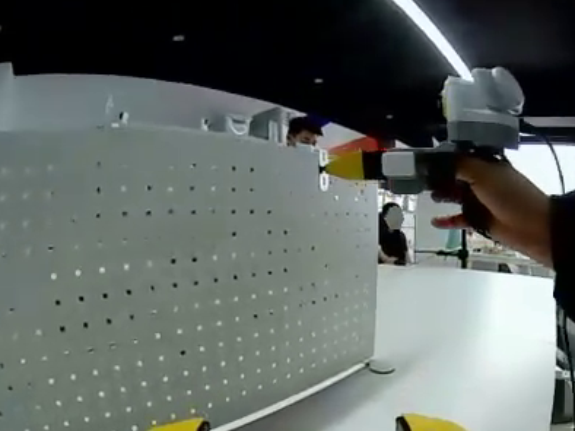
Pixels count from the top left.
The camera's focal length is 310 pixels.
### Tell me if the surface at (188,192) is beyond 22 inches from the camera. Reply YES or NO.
NO.

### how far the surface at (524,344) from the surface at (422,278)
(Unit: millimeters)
distance from the surface at (524,344) to the surface at (422,278) is roughly 958 millimeters

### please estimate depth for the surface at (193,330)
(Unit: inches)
The range from the camera to the surface at (193,330) is 12.4 inches.

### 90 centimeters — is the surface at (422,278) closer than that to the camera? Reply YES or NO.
NO.

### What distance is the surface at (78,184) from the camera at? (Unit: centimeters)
The surface at (78,184) appears at a camera distance of 24.7 centimeters.

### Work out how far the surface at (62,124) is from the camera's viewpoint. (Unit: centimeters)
Seen from the camera, the surface at (62,124) lies at a depth of 208.3 centimeters.

